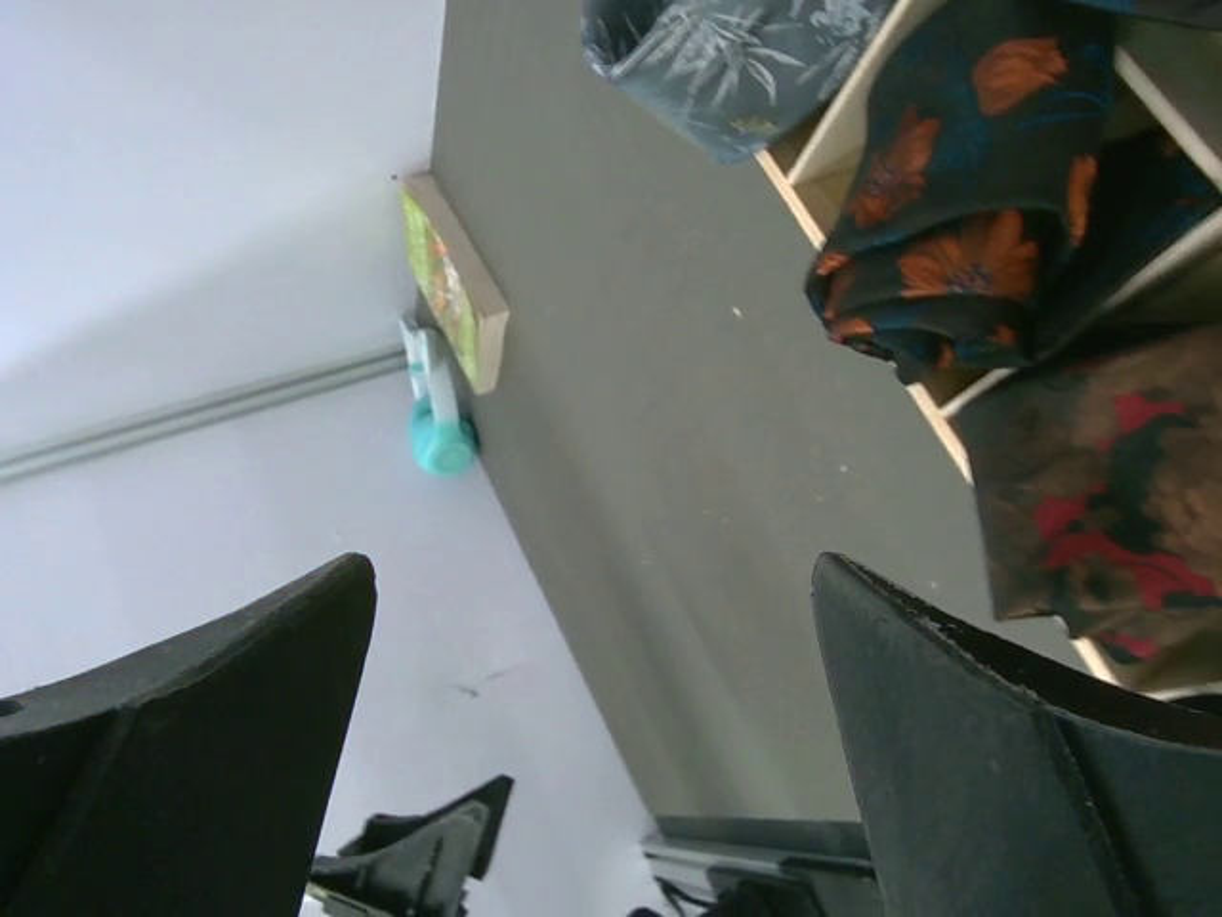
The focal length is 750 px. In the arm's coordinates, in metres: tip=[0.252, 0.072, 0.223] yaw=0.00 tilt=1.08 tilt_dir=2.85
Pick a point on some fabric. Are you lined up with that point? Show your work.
Fabric: pixel (1096, 444)
Spot straight below the gripper: (1051, 391)
Error right in the image: about 0.018 m
Error up in the image: about -0.007 m
Image right, in the arm's axes = (cos(yaw), sin(yaw)) = (cos(0.00), sin(0.00)) = (1.000, 0.000)
Image up, in the arm's axes = (-sin(yaw), cos(yaw)) = (0.000, 1.000)
Move = error right * image right + error up * image up = 0.018 * (1.000, 0.000) + (-0.007) * (0.000, 1.000) = (0.018, -0.007) m
New position = tip + move = (0.252, 0.072) + (0.018, -0.007) = (0.270, 0.065) m
Length of the move = sqrt(0.018^2 + (-0.007)^2) = 0.019 m
Lined up (within 0.02 m)? 0.019 < 0.02, so yes
